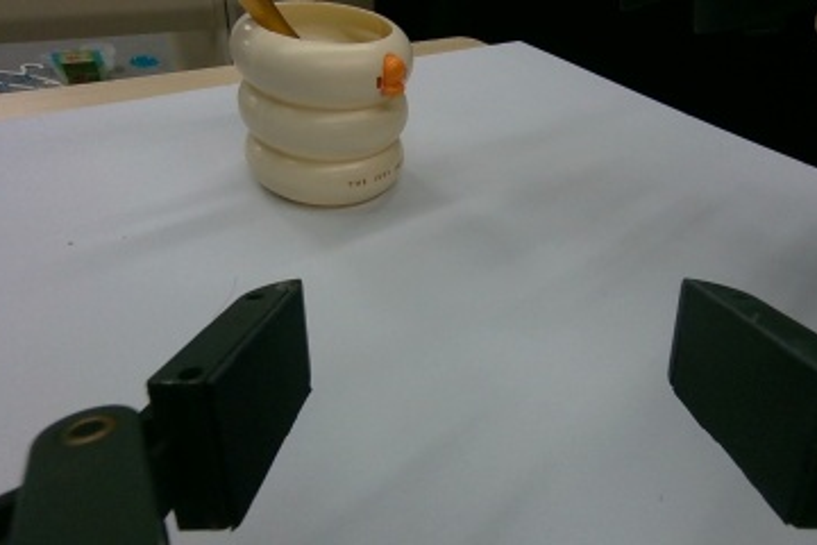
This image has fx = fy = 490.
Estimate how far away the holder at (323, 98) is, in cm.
28.3
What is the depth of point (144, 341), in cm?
21.7
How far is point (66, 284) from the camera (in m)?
0.234
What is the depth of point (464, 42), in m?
0.693
